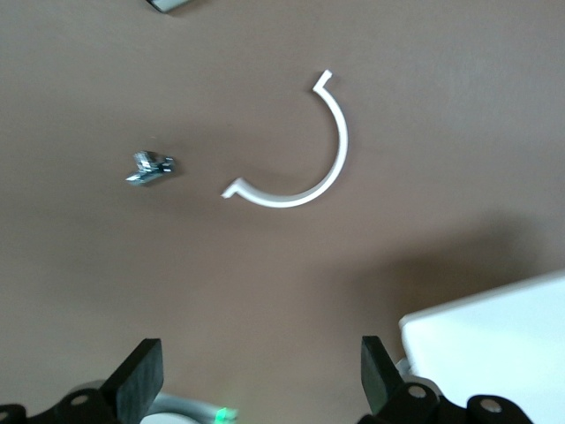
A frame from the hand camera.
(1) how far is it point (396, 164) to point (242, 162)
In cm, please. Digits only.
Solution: 19.5
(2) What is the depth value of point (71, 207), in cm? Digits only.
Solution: 47.7
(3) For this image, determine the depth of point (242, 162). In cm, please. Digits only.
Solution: 43.9
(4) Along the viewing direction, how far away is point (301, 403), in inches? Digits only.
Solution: 22.2
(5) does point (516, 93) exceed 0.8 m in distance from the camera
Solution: Nope
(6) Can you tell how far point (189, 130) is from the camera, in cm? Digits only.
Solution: 43.0
